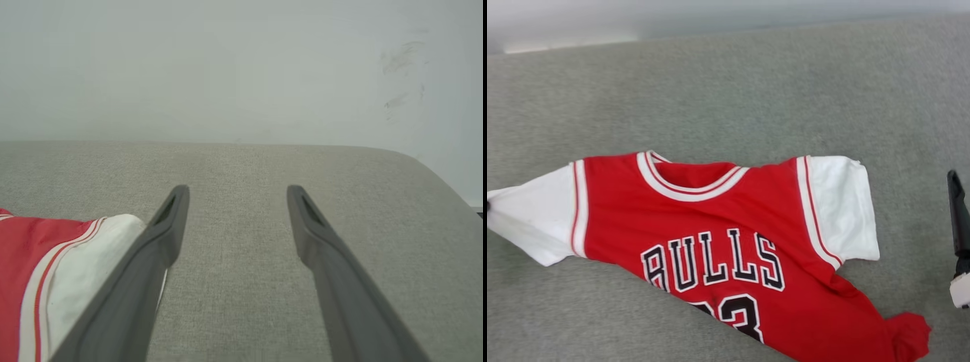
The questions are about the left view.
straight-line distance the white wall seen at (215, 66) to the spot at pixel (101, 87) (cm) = 27
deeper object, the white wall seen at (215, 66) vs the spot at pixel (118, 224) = white wall seen at (215, 66)
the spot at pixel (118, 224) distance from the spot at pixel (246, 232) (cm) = 12
